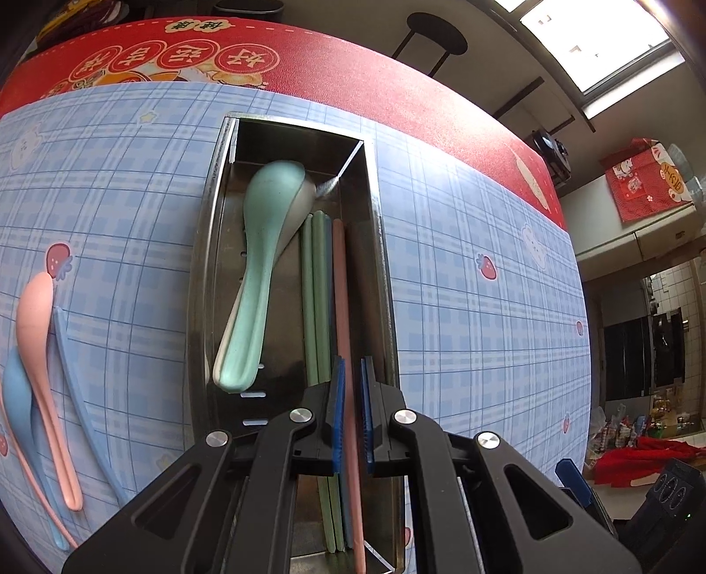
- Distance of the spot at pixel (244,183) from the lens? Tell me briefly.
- I'd estimate 15.9 centimetres.
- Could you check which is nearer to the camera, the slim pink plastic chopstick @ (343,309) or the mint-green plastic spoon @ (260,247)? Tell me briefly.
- I'd say the mint-green plastic spoon.
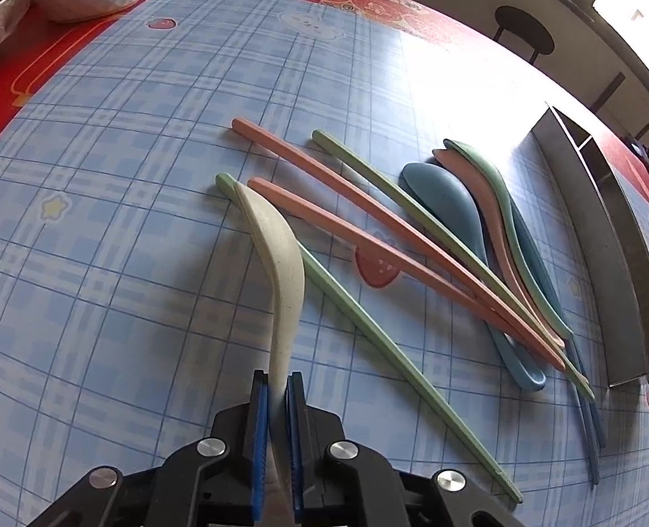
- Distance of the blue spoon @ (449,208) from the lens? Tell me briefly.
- I'd estimate 18.0 centimetres.
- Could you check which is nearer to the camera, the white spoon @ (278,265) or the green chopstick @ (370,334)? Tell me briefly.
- I'd say the white spoon.
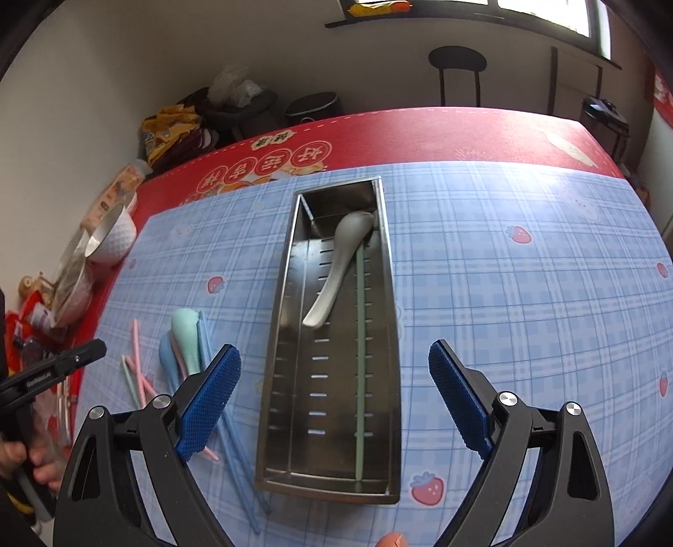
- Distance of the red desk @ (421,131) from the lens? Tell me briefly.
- I'd estimate 35.8 centimetres.
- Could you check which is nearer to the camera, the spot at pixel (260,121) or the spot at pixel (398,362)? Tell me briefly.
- I'd say the spot at pixel (398,362).
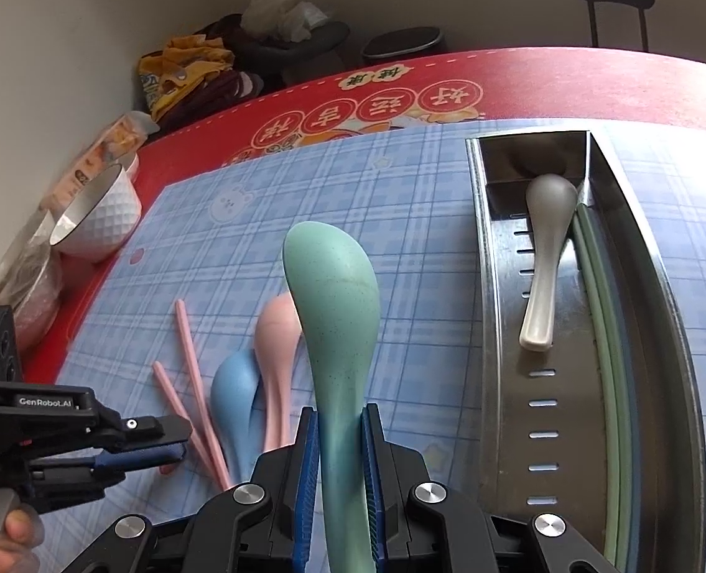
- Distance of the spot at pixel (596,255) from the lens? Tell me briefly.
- I'd estimate 18.7 centimetres.
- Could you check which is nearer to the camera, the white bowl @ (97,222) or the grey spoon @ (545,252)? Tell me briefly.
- I'd say the grey spoon.
